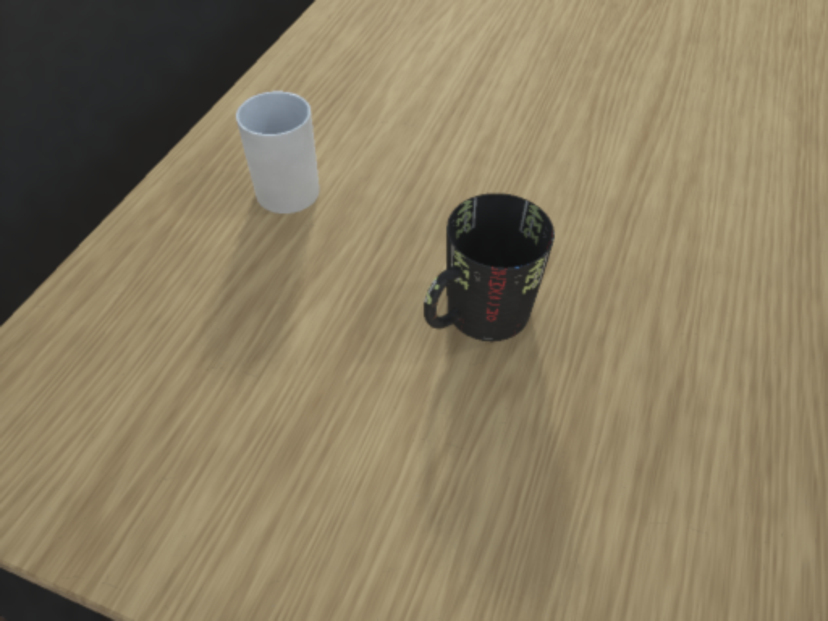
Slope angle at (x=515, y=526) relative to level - 0 deg
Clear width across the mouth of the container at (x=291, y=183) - 6.1 cm
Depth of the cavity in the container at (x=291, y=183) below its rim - 8.6 cm
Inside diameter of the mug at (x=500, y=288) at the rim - 7.7 cm
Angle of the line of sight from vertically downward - 38 deg
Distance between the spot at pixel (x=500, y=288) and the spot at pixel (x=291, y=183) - 23.6 cm
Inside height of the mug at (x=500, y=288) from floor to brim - 9.1 cm
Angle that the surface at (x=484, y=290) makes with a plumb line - 3 deg
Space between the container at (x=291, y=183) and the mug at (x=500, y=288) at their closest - 16.4 cm
